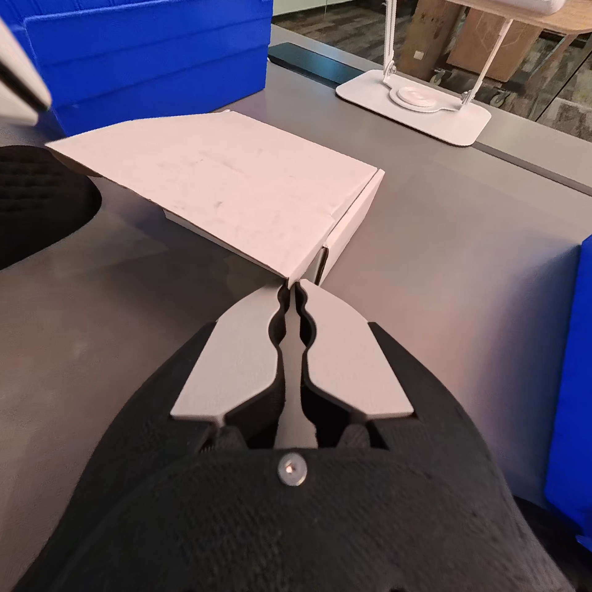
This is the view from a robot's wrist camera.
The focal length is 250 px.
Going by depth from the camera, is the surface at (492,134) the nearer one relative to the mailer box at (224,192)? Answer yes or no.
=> No.
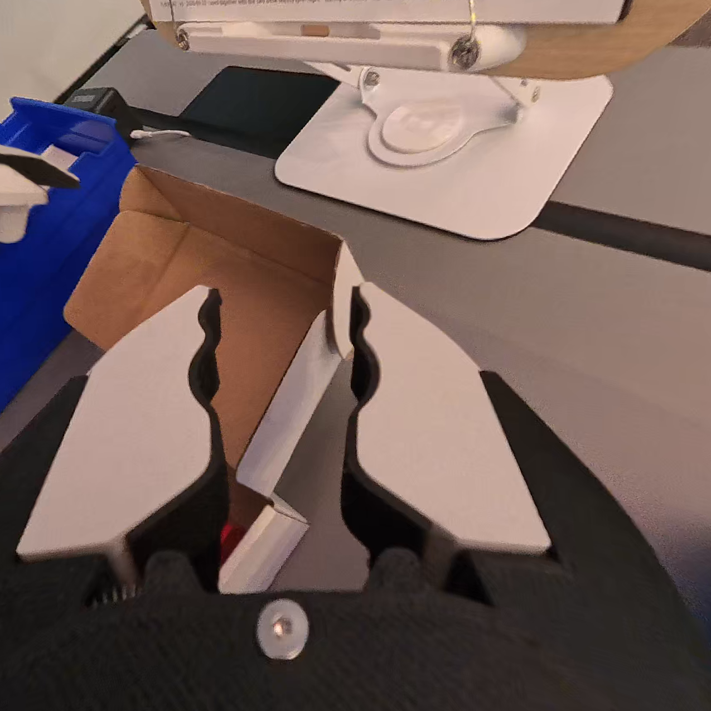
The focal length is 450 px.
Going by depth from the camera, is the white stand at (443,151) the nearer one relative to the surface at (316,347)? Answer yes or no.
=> No.
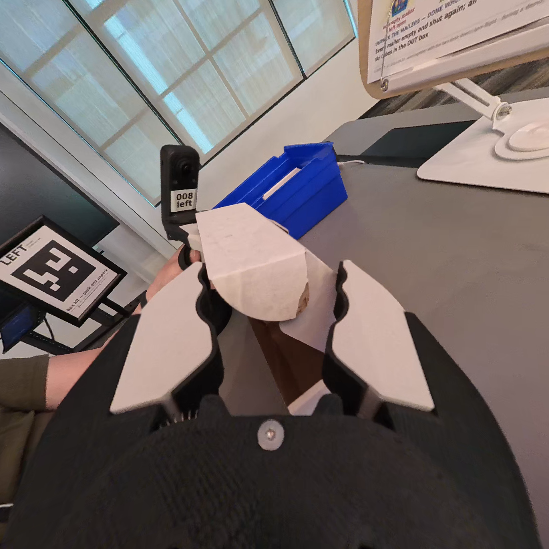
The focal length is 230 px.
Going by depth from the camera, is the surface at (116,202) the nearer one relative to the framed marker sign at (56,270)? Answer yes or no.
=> No.
